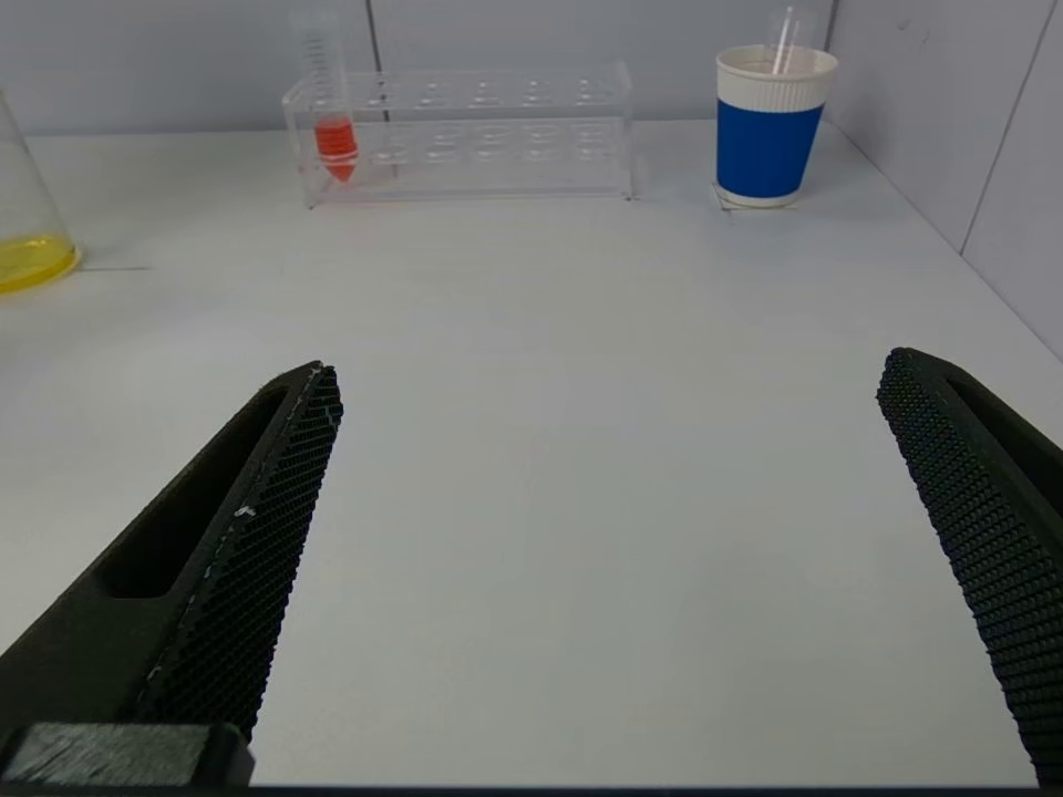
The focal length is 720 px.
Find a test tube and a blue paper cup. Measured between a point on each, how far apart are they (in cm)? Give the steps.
Test tube: at (334, 136), depth ≈ 50.2 cm
Blue paper cup: at (767, 103), depth ≈ 45.0 cm
Gap across the image ≈ 28.7 cm
Depth gap = 50.2 - 45.0 = 5.2 cm
Distance = √(gap across the image² + depth gap²) = √(28.7² + 5.2²) = 29.2 cm
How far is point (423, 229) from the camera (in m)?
0.488
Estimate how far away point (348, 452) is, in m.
0.317
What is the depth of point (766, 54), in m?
0.494
